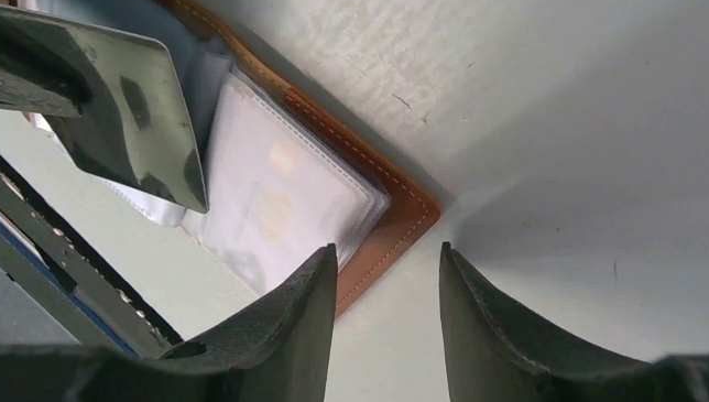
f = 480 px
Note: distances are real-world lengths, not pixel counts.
How far does the point at (x=24, y=137) sit from the point at (x=333, y=236)? Tell me briefly.
Answer:
Roughly 184 mm in a straight line.
How far does the point at (x=671, y=181) sit from the point at (x=416, y=313)? Tell me briefly.
Answer:
Roughly 98 mm in a straight line.
How far does the point at (x=253, y=367) sit from the point at (x=156, y=242)? Tell me briefly.
Answer:
Roughly 198 mm in a straight line.
